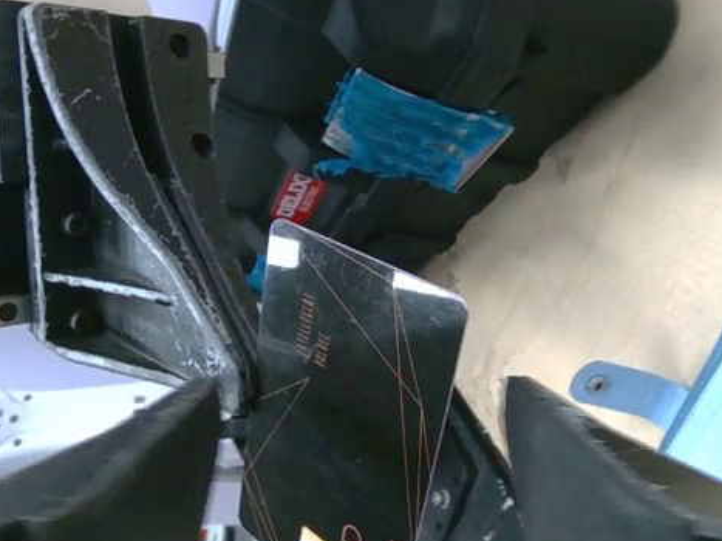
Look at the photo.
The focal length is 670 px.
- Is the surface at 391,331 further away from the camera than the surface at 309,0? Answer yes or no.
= No
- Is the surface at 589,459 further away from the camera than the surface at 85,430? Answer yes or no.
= No
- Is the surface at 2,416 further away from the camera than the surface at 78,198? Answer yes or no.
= Yes
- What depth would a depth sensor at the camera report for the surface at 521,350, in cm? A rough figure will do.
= 42
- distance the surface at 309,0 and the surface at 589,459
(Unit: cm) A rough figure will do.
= 25
